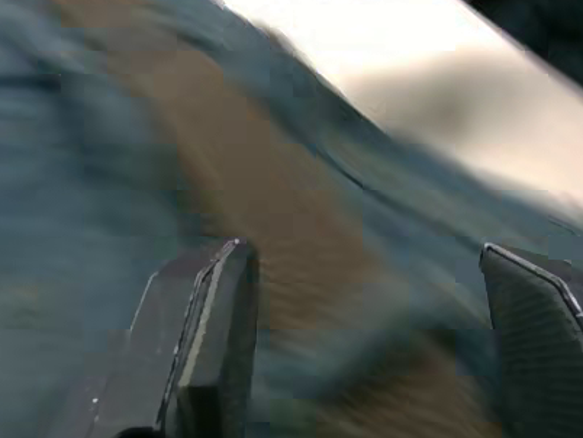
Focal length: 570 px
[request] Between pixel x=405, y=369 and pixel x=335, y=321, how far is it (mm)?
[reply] approximately 15mm
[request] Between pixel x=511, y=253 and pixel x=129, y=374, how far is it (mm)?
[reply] approximately 56mm
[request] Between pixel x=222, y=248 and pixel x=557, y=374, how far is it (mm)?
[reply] approximately 45mm
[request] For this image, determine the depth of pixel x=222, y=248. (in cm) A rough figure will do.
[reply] approximately 8cm
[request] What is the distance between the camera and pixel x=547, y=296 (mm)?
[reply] approximately 68mm
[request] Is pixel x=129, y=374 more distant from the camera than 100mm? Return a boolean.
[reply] false
